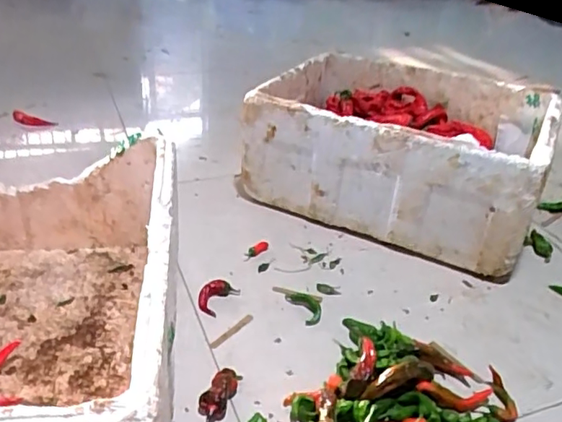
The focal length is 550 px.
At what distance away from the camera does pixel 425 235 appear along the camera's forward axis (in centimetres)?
112.7

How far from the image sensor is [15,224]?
3.212 feet

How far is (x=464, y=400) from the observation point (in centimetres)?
82.5

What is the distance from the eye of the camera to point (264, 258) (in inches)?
42.87

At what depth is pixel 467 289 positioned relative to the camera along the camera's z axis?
1.083m

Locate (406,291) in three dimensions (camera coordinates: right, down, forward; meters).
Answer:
(0.238, 0.153, 1.050)

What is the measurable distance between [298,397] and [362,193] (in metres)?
0.498

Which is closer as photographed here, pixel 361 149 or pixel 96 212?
pixel 96 212

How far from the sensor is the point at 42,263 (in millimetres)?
981

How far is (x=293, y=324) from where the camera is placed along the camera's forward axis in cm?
94.2

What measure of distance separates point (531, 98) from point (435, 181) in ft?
1.778

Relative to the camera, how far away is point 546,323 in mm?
1042

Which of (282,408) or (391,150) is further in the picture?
(391,150)

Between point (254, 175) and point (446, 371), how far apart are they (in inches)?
23.39

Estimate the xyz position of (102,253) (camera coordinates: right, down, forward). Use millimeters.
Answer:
(-336, 81, 1013)

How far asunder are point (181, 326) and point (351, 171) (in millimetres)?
484

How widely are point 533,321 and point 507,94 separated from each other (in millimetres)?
669

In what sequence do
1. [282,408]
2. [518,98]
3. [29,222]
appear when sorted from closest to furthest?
1. [282,408]
2. [29,222]
3. [518,98]

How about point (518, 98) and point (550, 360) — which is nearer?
point (550, 360)

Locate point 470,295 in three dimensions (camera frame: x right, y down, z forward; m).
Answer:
(0.365, 0.163, 1.069)

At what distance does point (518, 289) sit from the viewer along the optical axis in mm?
1110

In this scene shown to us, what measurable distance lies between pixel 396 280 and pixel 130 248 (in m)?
0.514

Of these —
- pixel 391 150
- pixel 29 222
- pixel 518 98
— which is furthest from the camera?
pixel 518 98
